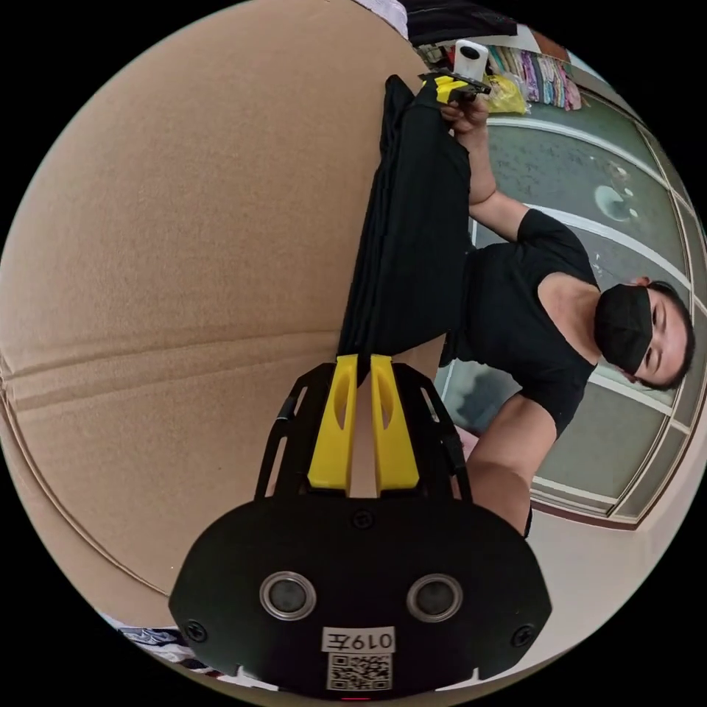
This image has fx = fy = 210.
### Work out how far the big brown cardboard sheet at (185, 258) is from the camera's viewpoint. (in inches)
4.3

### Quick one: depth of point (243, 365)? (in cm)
17.3

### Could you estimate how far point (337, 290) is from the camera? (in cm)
23.7

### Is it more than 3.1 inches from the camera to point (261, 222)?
Yes.

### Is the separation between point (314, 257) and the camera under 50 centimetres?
Yes.

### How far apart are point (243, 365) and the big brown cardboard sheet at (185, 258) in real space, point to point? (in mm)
104

